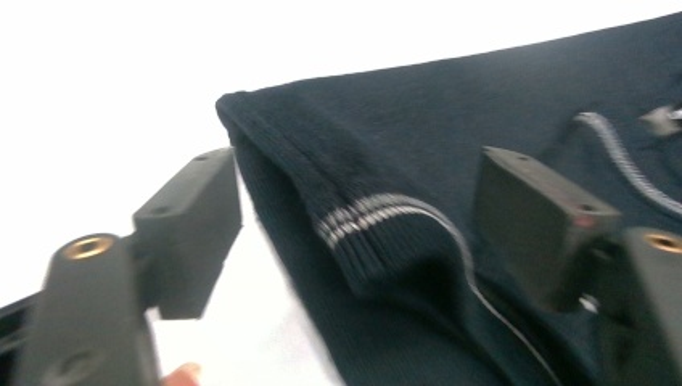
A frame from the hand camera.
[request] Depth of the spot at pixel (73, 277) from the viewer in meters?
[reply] 0.061 meters
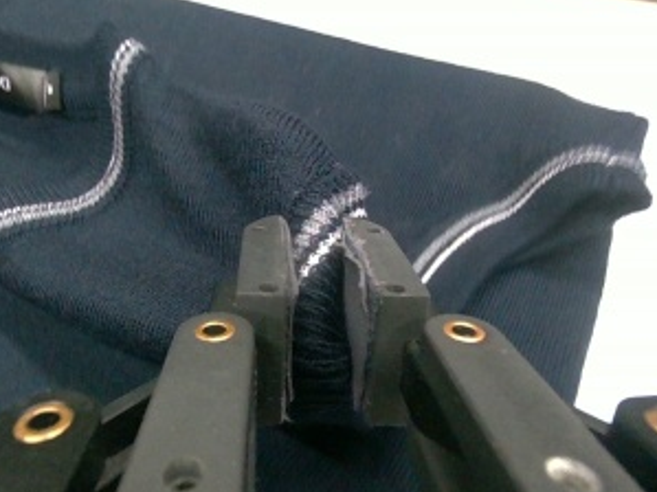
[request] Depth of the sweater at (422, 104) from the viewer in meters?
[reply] 0.236 meters
